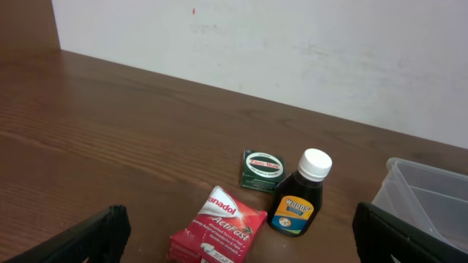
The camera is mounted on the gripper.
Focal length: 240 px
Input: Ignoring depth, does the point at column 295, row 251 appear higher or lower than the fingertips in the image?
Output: lower
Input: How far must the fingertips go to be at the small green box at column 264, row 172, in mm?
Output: 245 mm
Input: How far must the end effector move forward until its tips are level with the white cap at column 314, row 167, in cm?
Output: 12.1 cm
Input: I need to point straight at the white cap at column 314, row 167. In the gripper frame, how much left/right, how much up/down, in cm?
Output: right: 7.7 cm, then down: 6.0 cm
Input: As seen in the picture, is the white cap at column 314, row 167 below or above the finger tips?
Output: above
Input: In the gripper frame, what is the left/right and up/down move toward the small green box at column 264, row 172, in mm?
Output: right: 41 mm, then down: 127 mm
